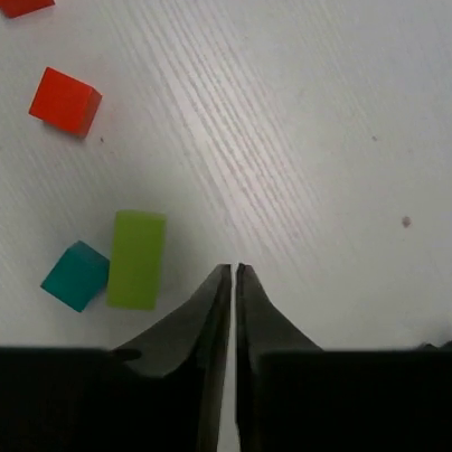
After a quarter turn to the right, which edge would the teal cube at 75,274 be closer to, the top or bottom?
Answer:
Top.
From the camera's view, which way, right or left, would the gripper need to slide to meet the teal cube at 75,274?
Answer:
Left.
Once the photo is flipped left to right, which side of the frame holds the lime bar, left or right?
Answer:
Right.
